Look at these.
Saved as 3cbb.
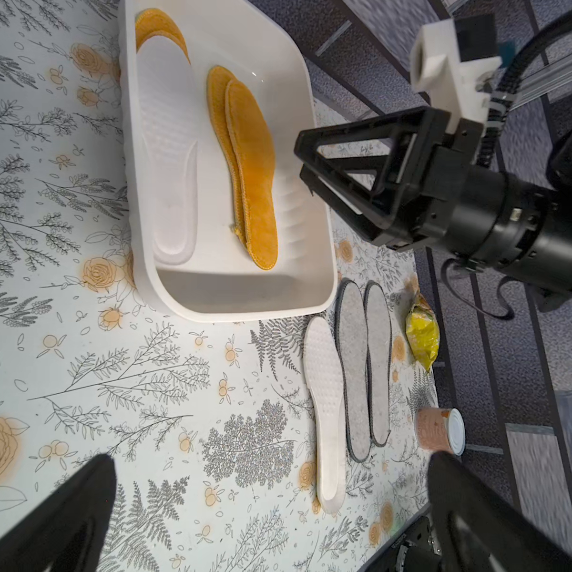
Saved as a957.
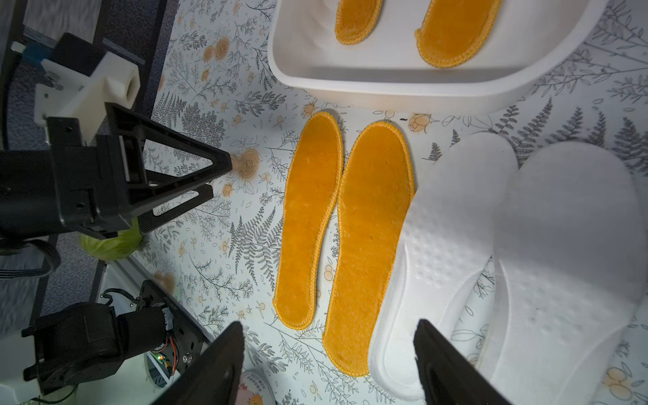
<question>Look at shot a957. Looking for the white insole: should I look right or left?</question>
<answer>right</answer>
